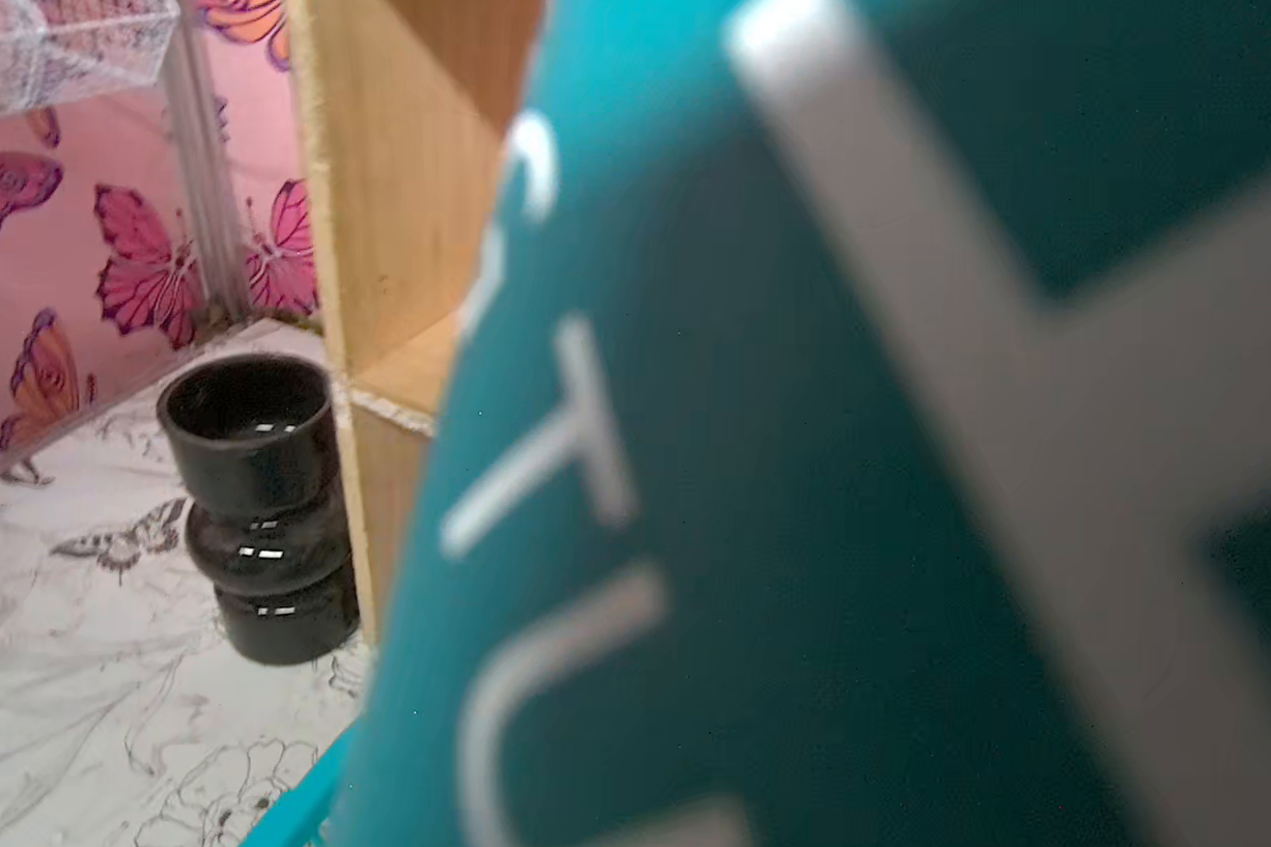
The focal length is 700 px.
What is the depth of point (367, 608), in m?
0.485
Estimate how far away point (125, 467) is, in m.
0.596
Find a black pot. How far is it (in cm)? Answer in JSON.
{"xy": [246, 414], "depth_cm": 43.8}
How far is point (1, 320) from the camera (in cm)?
60.7
